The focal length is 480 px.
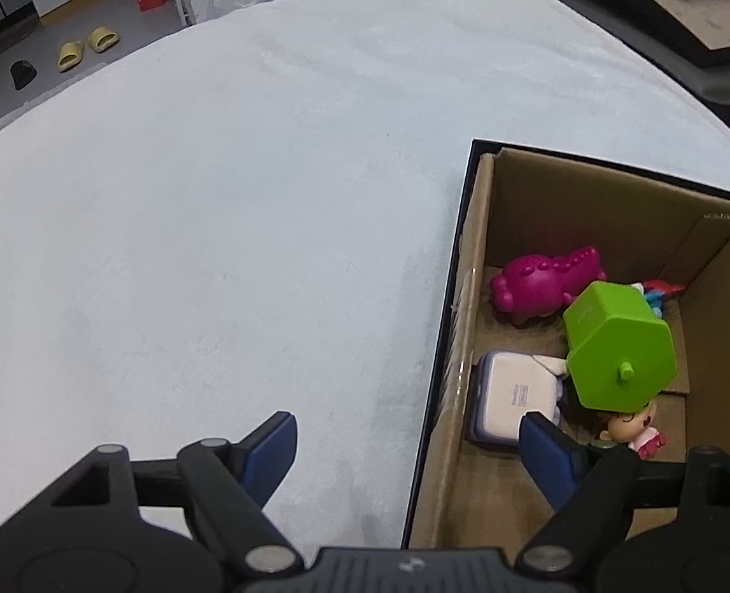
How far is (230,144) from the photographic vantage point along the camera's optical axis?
361mm

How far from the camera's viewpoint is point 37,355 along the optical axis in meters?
0.277

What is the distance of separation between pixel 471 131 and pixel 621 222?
169 mm

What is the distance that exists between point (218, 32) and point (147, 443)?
459mm

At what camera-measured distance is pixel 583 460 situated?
0.094m

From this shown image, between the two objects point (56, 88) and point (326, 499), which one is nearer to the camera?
point (326, 499)

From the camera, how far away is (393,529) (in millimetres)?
208

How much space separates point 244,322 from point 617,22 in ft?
1.937

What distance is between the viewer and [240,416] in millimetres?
244

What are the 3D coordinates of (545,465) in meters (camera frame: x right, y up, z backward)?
(0.045, -0.043, -0.109)

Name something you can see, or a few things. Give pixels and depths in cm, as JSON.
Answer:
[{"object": "cardboard box", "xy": [727, 329], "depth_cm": 18.8}, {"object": "white-lilac case", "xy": [514, 392], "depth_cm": 19.0}, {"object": "white-covered table", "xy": [224, 202], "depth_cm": 32.8}, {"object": "small doll", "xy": [632, 427], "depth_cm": 19.1}]

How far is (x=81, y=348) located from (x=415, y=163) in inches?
10.51

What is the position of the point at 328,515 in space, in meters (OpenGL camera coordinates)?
(-0.020, -0.107, -0.214)

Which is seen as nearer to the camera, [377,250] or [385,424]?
[385,424]

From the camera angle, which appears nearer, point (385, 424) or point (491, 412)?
point (491, 412)

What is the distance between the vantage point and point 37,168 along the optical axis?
390 mm

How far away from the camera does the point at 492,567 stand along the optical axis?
0.182 feet

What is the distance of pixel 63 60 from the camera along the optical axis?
4.384 feet
